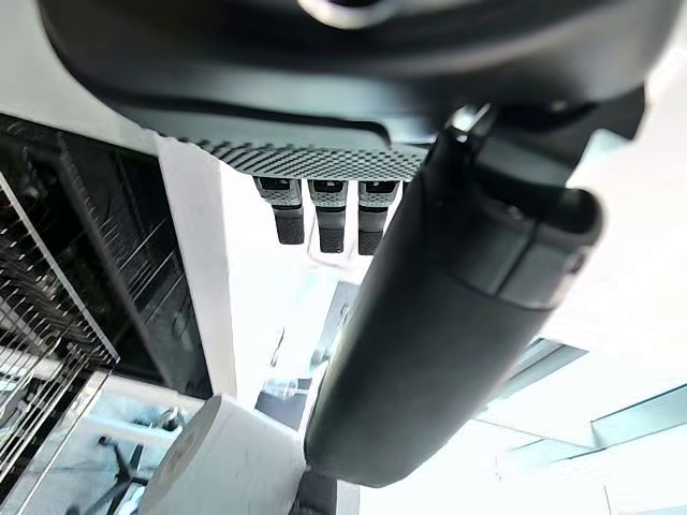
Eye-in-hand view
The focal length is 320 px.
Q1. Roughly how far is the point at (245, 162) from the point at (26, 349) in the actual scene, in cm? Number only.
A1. 73

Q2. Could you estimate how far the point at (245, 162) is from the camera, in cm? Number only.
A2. 9

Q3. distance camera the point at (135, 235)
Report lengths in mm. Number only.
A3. 327

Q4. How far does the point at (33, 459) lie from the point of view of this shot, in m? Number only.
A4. 0.50

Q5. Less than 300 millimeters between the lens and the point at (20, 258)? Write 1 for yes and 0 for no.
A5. 0

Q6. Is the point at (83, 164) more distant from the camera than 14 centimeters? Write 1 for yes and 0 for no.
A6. 1

